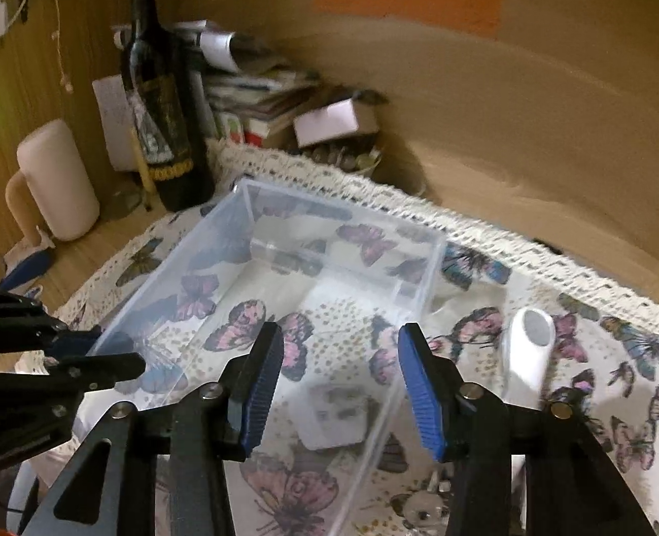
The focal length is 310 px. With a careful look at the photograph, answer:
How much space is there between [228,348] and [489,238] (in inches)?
10.01

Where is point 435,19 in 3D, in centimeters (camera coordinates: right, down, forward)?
(10.5, -24.8, 22.7)

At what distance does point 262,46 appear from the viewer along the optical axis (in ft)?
1.001

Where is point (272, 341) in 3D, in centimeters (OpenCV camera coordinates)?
(-2.0, 2.5, 10.5)

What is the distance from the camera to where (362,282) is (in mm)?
265

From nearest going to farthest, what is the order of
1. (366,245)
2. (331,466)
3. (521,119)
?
1. (331,466)
2. (366,245)
3. (521,119)

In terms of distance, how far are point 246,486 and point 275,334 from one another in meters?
0.125

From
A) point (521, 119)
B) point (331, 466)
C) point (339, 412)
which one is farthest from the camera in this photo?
point (521, 119)

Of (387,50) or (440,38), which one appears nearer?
(440,38)

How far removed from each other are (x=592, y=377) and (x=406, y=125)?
0.330m

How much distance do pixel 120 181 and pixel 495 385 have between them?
1.743ft

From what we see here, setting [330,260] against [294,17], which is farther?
[294,17]

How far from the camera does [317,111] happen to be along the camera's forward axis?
0.978 feet

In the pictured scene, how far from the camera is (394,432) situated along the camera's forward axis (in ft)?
0.593

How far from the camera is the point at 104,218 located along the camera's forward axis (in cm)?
34.4

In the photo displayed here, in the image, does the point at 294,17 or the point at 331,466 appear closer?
the point at 331,466

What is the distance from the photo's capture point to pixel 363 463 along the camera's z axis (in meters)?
0.166

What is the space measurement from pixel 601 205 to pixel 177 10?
667 mm

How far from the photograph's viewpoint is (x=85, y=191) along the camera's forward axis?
306mm

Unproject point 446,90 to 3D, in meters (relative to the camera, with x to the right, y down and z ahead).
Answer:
(0.124, -0.188, 0.278)

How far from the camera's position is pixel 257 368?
0.288 ft

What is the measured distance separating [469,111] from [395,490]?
1.134 feet

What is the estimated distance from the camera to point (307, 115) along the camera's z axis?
304 mm
